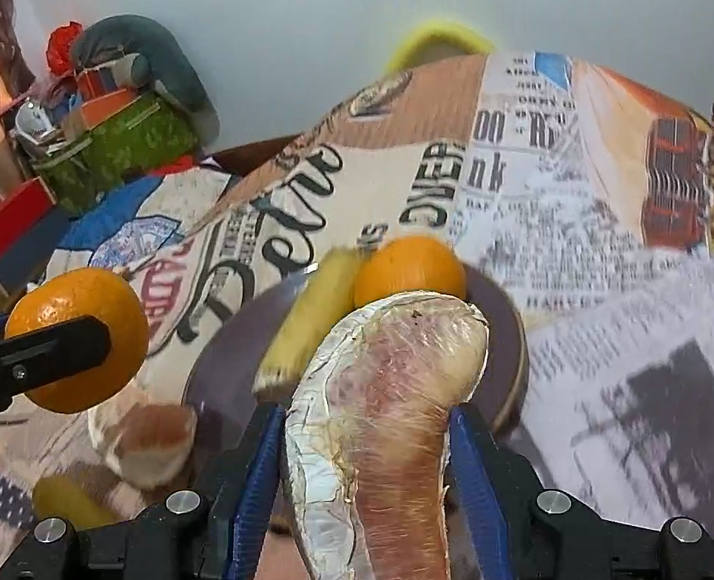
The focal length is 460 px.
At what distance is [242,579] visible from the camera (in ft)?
0.221

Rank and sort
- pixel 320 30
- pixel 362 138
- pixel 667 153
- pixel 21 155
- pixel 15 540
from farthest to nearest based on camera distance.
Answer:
pixel 21 155 → pixel 320 30 → pixel 362 138 → pixel 667 153 → pixel 15 540

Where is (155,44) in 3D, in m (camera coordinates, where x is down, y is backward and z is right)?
(-0.877, -1.344, -0.713)

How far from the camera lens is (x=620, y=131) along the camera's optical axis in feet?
1.333

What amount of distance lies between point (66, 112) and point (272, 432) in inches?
71.61

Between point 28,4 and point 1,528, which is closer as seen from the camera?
point 1,528

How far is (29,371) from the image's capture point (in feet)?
0.391

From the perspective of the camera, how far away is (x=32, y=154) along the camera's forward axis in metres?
1.445

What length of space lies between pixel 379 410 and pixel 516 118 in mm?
429

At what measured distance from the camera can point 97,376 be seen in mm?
152

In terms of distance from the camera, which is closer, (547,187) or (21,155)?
(547,187)

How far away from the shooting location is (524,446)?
0.188m

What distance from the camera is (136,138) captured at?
1.424 metres

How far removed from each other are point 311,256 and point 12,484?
30.2cm

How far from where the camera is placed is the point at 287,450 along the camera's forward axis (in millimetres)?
108

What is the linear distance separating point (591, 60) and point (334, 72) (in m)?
0.820

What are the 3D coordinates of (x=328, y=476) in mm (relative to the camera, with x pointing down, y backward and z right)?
(44, -101, -7)

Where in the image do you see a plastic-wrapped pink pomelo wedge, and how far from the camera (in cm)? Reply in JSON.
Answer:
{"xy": [385, 466], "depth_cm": 10.8}
